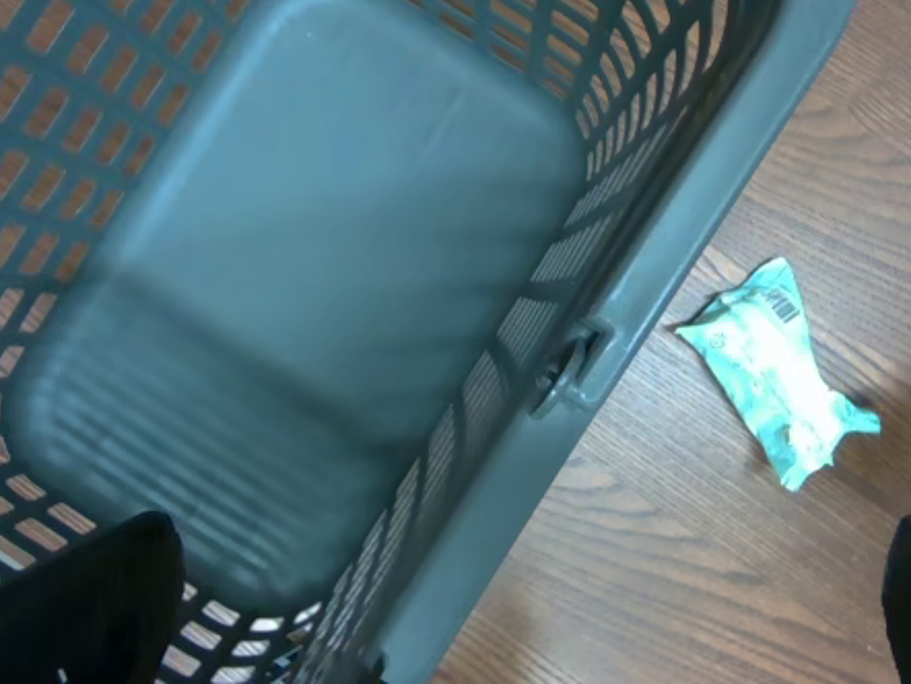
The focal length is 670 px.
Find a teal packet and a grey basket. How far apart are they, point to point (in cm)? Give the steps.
Teal packet: pixel (749, 332), depth ≈ 43.8 cm
Grey basket: pixel (299, 196), depth ≈ 41.7 cm
Gap in the image plane ≈ 30.0 cm
Depth gap = 43.8 - 41.7 = 2.1 cm
Total distance = √(gap in the image plane² + depth gap²) = √(30.0² + 2.1²) = 30.1 cm
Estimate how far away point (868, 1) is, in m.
0.443
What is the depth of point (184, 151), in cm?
41.3
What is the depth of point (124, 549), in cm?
8.1
